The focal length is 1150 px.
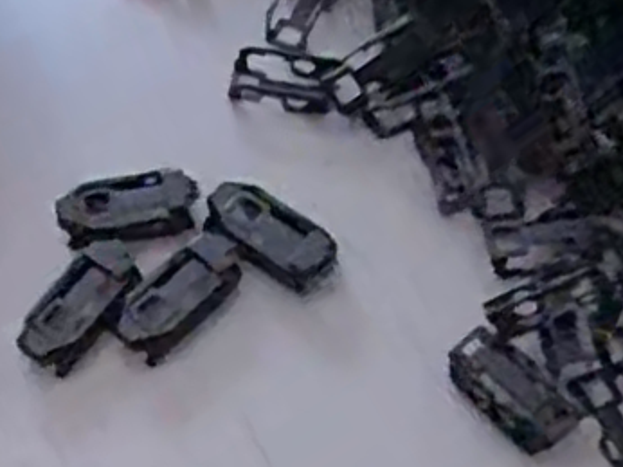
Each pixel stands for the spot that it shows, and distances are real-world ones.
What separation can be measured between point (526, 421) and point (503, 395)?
1.1 centimetres

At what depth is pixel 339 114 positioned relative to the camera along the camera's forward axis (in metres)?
0.439

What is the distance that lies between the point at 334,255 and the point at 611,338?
9.5cm

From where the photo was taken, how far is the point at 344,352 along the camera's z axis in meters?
0.392

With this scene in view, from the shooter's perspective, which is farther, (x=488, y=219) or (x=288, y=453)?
(x=488, y=219)

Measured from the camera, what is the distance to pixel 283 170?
441 mm

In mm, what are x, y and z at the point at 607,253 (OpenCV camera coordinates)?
(99, 7, 402)

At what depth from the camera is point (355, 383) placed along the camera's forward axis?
15.23 inches

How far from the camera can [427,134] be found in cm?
42.8

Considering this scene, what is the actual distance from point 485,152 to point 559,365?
8.1 centimetres

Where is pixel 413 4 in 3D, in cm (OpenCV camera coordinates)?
(3.7, -8.5, 44.2)

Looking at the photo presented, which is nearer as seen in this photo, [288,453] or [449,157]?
[288,453]

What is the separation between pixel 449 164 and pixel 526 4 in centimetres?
6.1

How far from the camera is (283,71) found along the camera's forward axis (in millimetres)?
445

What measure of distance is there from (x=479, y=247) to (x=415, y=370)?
0.054m

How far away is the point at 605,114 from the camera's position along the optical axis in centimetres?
41.1

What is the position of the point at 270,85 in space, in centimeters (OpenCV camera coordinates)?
(-1.6, -5.6, 44.5)

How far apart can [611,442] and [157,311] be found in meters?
0.154

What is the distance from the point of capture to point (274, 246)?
0.402m

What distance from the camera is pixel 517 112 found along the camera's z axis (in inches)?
16.46
